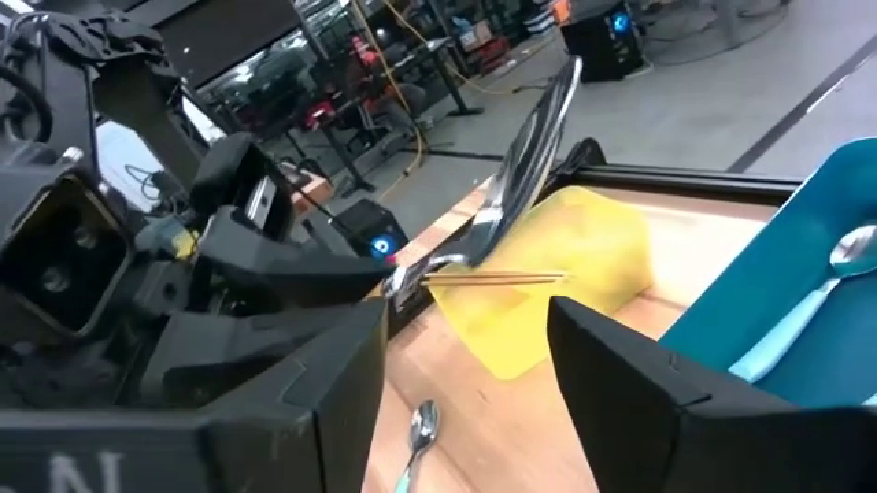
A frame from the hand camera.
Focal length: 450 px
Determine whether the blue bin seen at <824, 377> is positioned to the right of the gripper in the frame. Yes.
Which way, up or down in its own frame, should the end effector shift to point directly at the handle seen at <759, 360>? down
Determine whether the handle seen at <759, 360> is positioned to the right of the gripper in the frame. Yes.
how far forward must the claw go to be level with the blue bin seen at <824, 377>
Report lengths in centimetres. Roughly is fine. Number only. 12
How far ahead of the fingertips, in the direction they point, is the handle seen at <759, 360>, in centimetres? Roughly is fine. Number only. 14
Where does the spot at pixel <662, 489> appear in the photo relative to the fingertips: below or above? Below.
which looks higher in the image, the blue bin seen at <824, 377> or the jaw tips The jaw tips.
